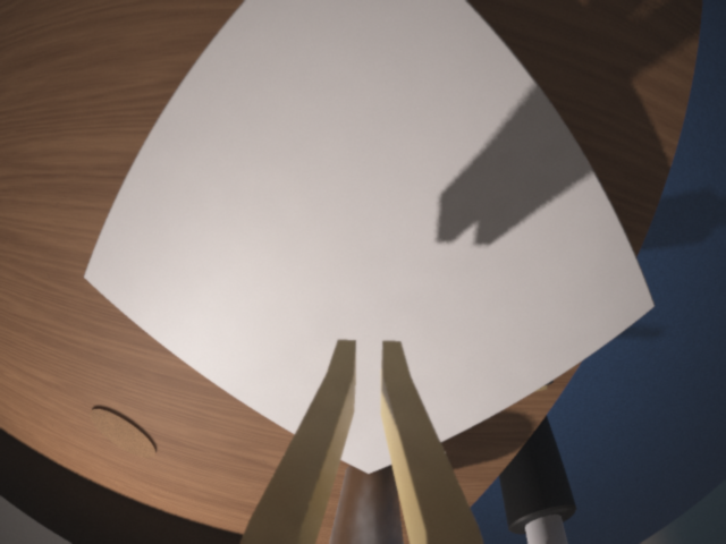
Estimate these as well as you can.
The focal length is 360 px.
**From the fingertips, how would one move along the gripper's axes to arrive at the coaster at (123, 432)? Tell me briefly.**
Move 26.3 cm left, 21.5 cm down and 8.4 cm forward.

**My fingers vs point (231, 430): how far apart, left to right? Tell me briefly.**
It comes to 11.6 cm left.

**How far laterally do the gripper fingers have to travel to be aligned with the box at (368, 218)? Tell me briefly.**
0.1 cm left, approximately.

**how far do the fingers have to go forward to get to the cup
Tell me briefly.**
3.2 cm forward.

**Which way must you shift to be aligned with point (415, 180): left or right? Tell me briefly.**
right

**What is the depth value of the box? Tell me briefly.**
About 12.7 cm.

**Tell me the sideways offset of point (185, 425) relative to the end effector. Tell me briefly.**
16.6 cm left to line up with point (185, 425).

